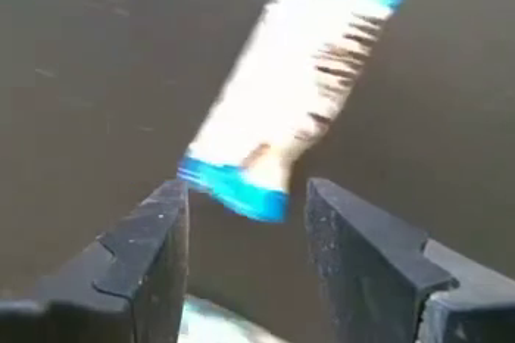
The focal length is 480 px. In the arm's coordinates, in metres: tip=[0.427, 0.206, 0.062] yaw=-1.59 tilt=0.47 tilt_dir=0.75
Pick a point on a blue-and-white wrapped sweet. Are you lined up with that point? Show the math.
Blue-and-white wrapped sweet: pixel (293, 72)
Going straight down, the gripper lands at: (298, 166)
Offset right in the image ≈ -0.002 m
Offset up in the image ≈ 0.032 m
Image right, in the arm's axes = (cos(yaw), sin(yaw)) = (cos(-1.59), sin(-1.59)) = (-0.019, -1.000)
Image up, in the arm's axes = (-sin(yaw), cos(yaw)) = (1.000, -0.019)
Move = offset right · image right + offset up · image up = -0.002 · (-0.019, -1.000) + 0.032 · (1.000, -0.019) = (0.032, 0.001) m
Target = tip + move = (0.427, 0.206) + (0.032, 0.001) = (0.459, 0.207) m
Distance to move = √(0.032² + 0.001²) = 0.032 m
Lined up (within 0.02 m)? 0.032 ≥ 0.02, so no
